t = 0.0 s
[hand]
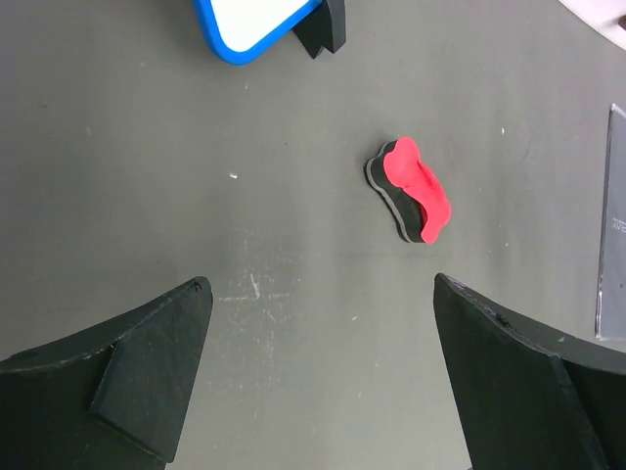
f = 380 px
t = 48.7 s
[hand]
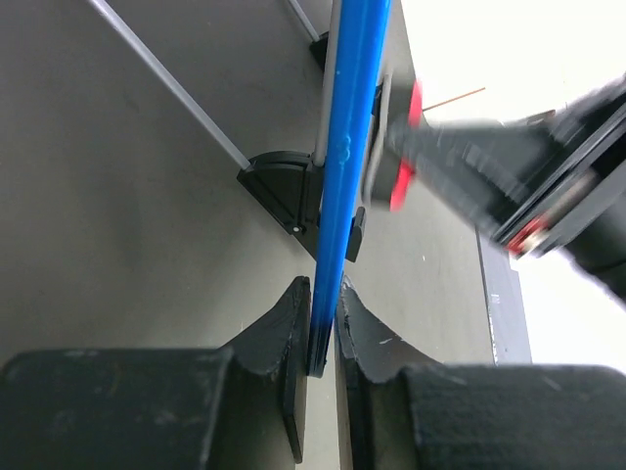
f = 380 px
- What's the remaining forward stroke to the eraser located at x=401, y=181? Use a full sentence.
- The fingertips would draw even with the eraser located at x=401, y=181 after a forward move of 93 millimetres.
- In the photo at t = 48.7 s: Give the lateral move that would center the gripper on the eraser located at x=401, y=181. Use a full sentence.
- I need to move sideways to line up with the eraser located at x=401, y=181, and the move is 49 millimetres to the right.
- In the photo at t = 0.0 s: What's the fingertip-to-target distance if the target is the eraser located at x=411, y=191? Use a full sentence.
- From the fingertips, the distance to the eraser located at x=411, y=191 comes to 130 millimetres.
